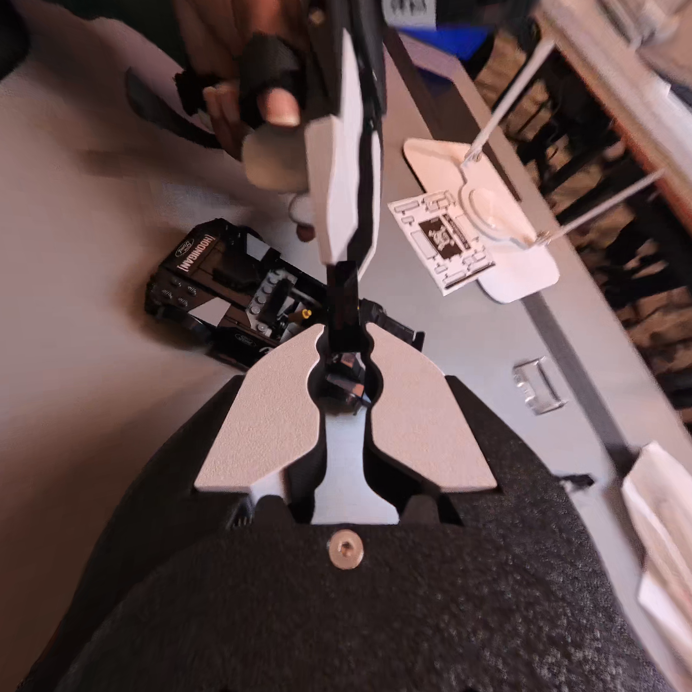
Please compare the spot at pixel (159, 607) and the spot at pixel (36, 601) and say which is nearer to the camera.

spot at pixel (159, 607)

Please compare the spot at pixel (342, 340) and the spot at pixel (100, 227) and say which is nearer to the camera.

spot at pixel (342, 340)

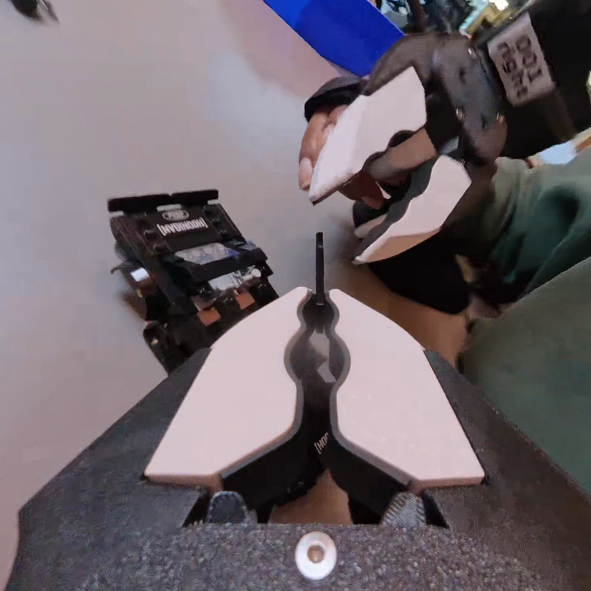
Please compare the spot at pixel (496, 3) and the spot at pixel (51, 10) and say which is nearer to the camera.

spot at pixel (51, 10)

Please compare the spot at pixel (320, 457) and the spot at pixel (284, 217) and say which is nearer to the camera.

spot at pixel (320, 457)

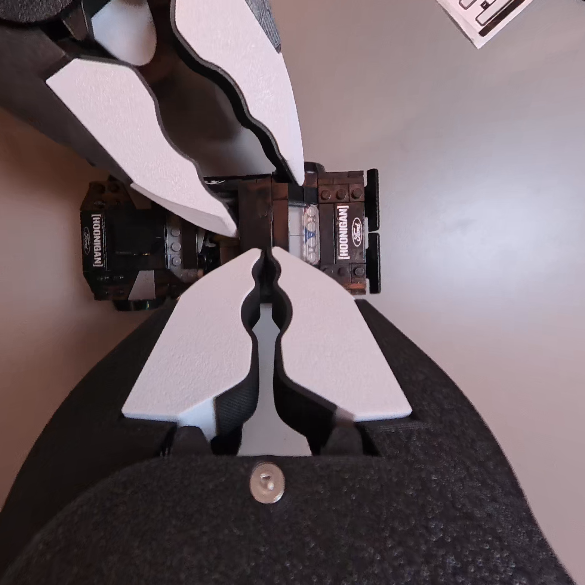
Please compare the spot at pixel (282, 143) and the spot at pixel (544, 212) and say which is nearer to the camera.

spot at pixel (282, 143)

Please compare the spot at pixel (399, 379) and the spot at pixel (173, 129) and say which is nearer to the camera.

spot at pixel (399, 379)

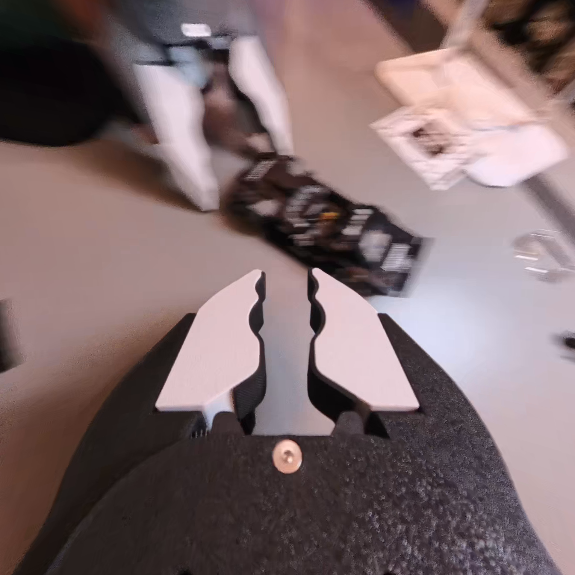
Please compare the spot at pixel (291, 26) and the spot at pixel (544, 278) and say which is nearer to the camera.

spot at pixel (544, 278)

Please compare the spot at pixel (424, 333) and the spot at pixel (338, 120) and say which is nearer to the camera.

spot at pixel (424, 333)

